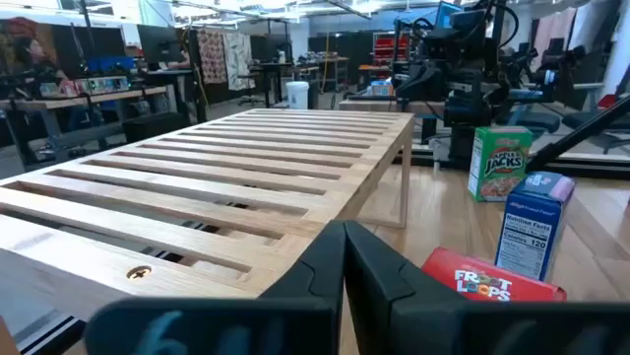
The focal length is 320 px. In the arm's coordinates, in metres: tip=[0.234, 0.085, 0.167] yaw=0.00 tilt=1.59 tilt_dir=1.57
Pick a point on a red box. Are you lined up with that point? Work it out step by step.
Red box: pixel (482, 281)
Spot straight below the gripper: (348, 274)
Error right in the image ≈ 0.078 m
Error up in the image ≈ 0.052 m, ignoring height (the point only appears below the landing spot because of the viewpoint)
Image right, in the arm's axes = (cos(yaw), sin(yaw)) = (cos(0.00), sin(0.00)) = (1.000, 0.000)
Image up, in the arm's axes = (-sin(yaw), cos(yaw)) = (0.000, 1.000)
Move = error right · image right + error up · image up = 0.078 · (1.000, 0.000) + 0.052 · (0.000, 1.000) = (0.078, 0.052) m
New position = tip + move = (0.234, 0.085) + (0.078, 0.052) = (0.312, 0.137) m
Distance to move = √(0.078² + 0.052²) = 0.094 m
Lined up (within 0.02 m)? 0.094 ≥ 0.02, so no
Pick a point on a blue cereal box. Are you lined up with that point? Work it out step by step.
Blue cereal box: pixel (538, 197)
Spot straight below the gripper: (348, 274)
Error right in the image ≈ 0.182 m
Error up in the image ≈ 0.163 m
Image right, in the arm's axes = (cos(yaw), sin(yaw)) = (cos(0.00), sin(0.00)) = (1.000, 0.000)
Image up, in the arm's axes = (-sin(yaw), cos(yaw)) = (0.000, 1.000)
Move = error right · image right + error up · image up = 0.182 · (1.000, 0.000) + 0.163 · (0.000, 1.000) = (0.182, 0.163) m
New position = tip + move = (0.234, 0.085) + (0.182, 0.163) = (0.416, 0.248) m
Distance to move = √(0.182² + 0.163²) = 0.244 m
Lined up (within 0.02 m)? 0.244 ≥ 0.02, so no
